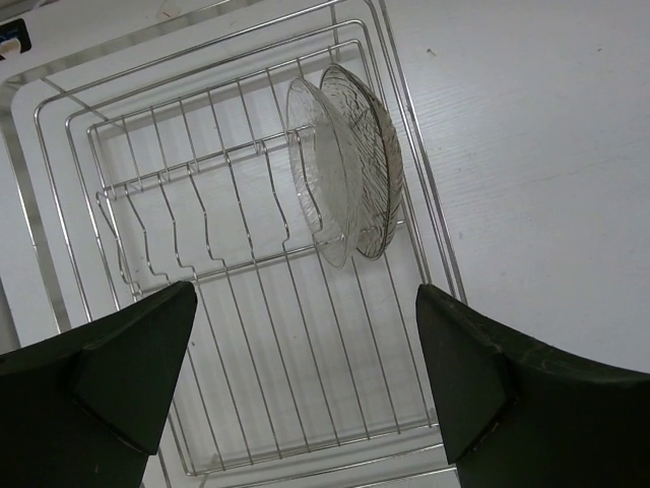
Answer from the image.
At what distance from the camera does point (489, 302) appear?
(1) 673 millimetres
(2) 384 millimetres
2
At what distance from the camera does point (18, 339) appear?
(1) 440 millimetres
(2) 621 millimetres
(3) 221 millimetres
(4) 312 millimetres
1
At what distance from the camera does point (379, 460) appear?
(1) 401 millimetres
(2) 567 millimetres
1
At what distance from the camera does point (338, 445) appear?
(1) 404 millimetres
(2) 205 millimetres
1
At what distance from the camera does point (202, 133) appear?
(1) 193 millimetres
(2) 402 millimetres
2
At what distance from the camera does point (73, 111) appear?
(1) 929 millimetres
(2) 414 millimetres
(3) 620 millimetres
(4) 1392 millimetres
2
